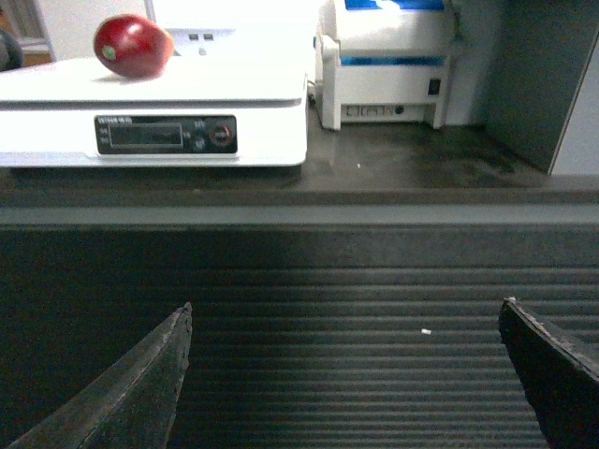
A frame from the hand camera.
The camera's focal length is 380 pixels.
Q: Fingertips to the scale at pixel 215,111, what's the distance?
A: 283 millimeters
